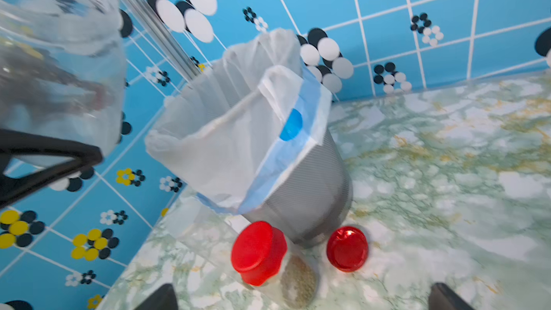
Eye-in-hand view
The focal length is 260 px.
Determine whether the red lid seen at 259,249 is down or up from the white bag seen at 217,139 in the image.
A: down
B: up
A
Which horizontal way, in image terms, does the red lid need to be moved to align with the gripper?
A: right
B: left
A
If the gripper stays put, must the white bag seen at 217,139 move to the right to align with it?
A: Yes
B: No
A
